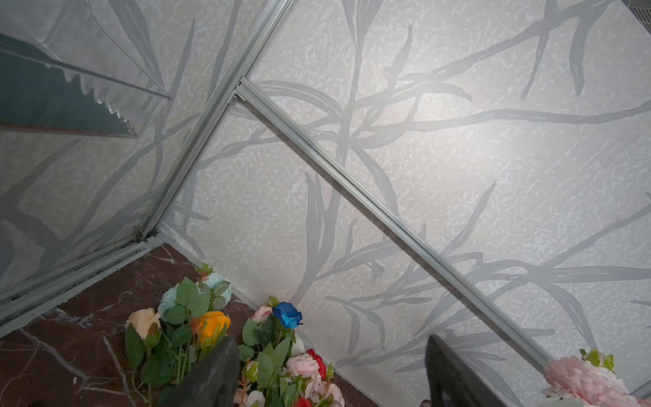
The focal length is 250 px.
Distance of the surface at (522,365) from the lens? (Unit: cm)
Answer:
63.9
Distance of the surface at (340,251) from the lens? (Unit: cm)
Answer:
62.0
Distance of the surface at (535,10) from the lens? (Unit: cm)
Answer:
46.9
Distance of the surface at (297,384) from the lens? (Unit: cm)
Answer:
46.1
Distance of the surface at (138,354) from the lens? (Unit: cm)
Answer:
37.4
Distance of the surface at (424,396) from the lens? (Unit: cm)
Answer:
68.6
